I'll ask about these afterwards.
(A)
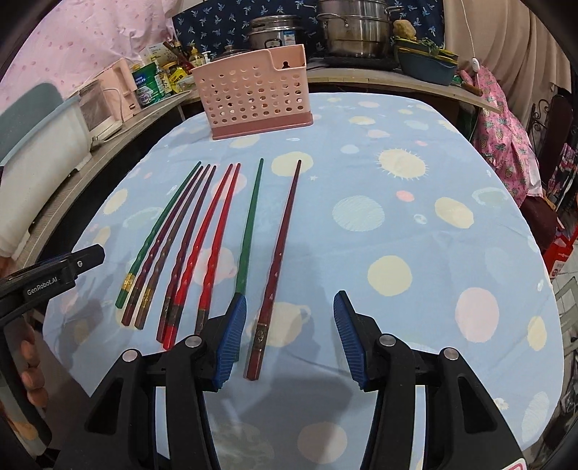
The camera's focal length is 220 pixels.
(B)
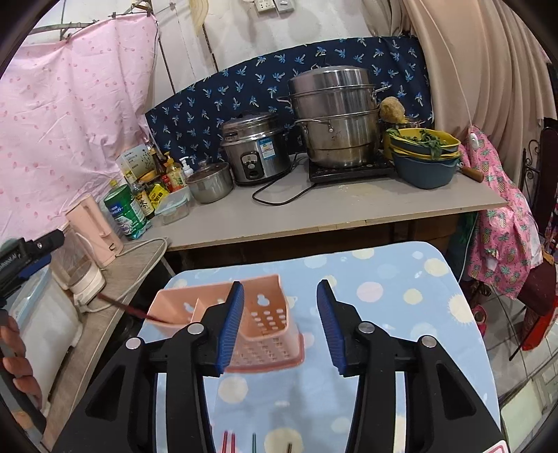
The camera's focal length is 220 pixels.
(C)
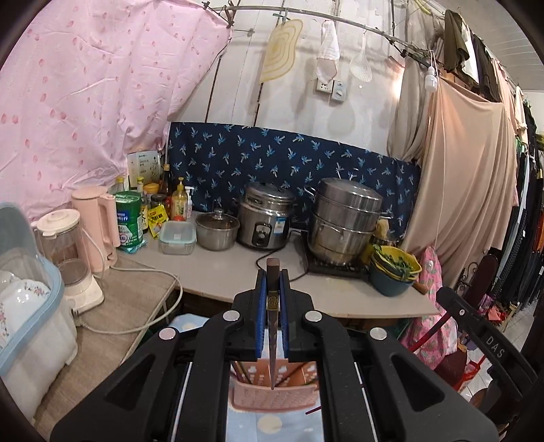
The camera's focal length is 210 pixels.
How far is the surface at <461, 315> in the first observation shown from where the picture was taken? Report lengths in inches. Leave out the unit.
4.9
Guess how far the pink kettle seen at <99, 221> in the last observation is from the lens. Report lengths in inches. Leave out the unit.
17.4
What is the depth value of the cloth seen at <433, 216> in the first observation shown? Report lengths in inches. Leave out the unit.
7.2
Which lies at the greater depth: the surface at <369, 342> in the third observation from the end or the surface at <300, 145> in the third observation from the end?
surface at <300, 145> in the third observation from the end
